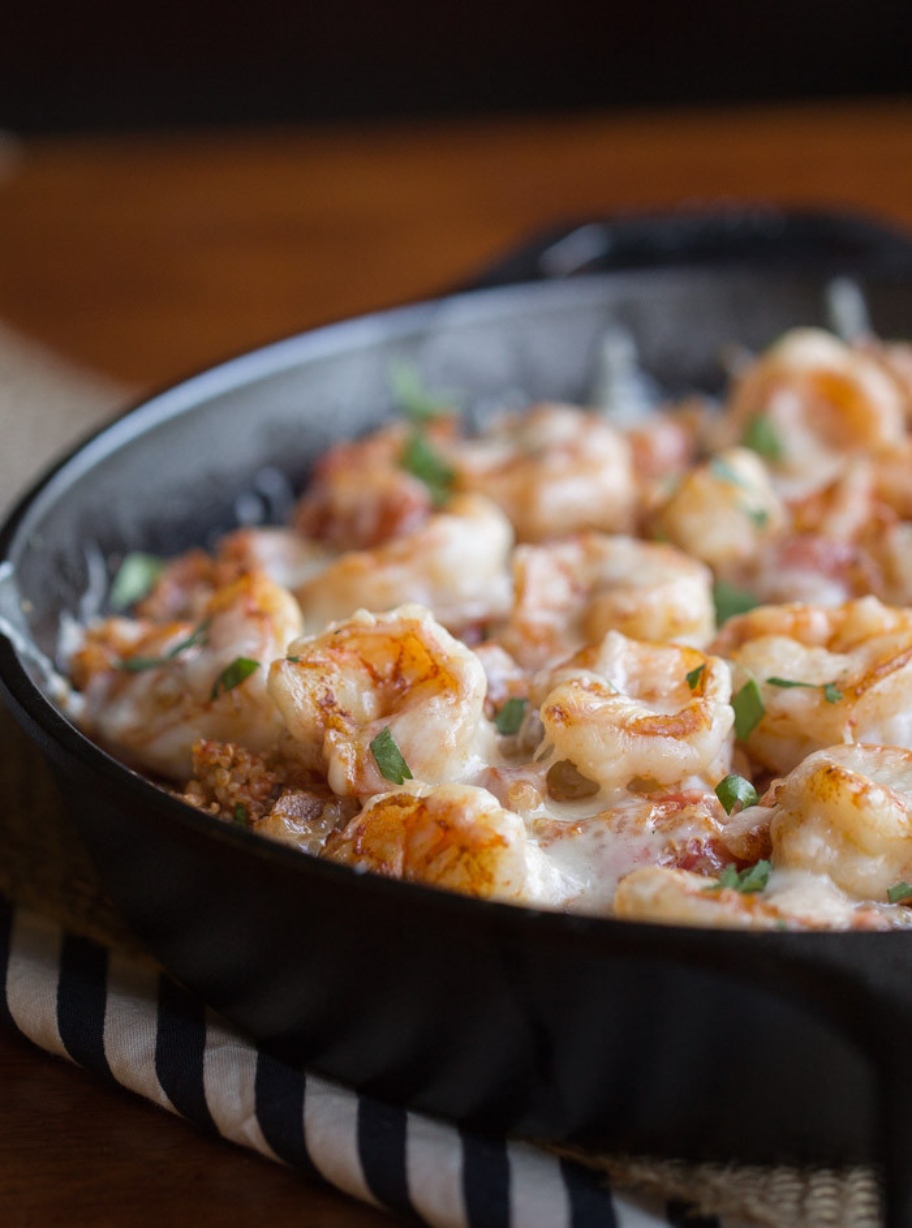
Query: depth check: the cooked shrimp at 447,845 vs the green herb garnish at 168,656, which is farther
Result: the green herb garnish
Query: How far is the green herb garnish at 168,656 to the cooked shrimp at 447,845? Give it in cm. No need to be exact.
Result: 12 cm
